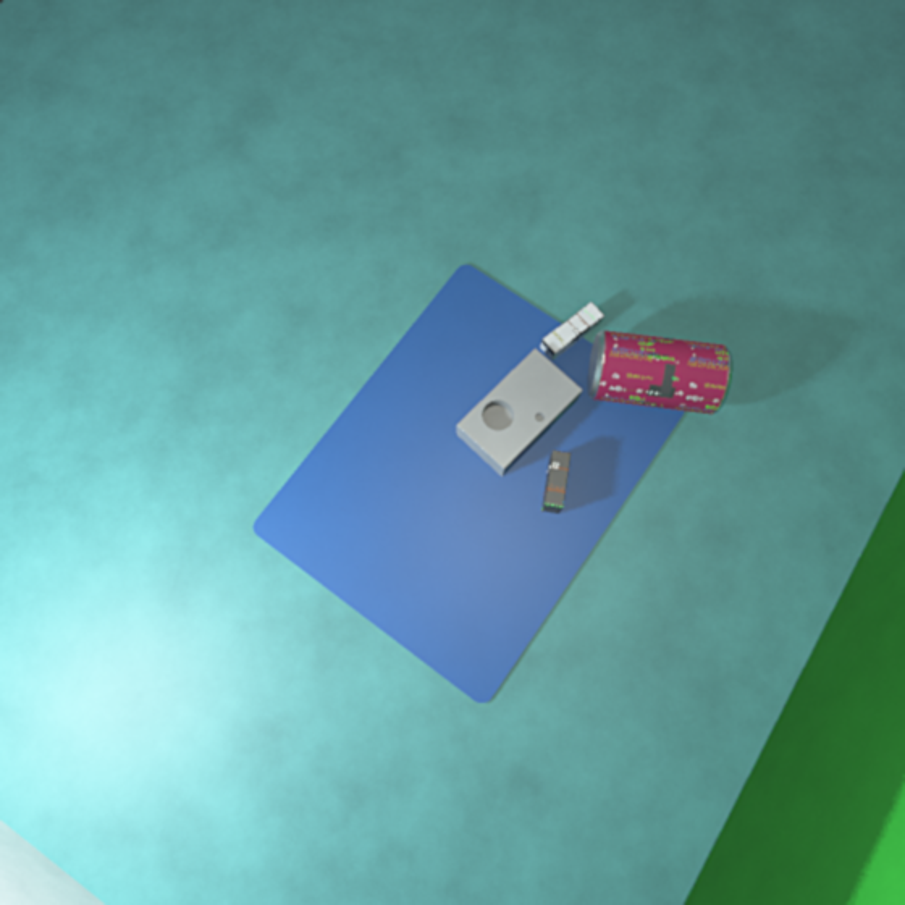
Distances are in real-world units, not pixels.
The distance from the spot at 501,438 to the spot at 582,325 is 14.6 centimeters.
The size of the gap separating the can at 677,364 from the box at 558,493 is 5.9 centimeters.
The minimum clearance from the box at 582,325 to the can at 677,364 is 1.6 centimeters.
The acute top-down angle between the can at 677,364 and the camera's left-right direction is 8°.
